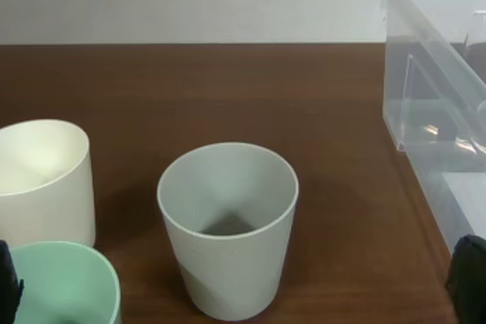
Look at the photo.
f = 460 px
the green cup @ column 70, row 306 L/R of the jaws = left
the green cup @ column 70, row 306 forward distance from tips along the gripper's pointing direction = 9.2 cm
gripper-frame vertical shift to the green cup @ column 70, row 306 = 12.5 cm down
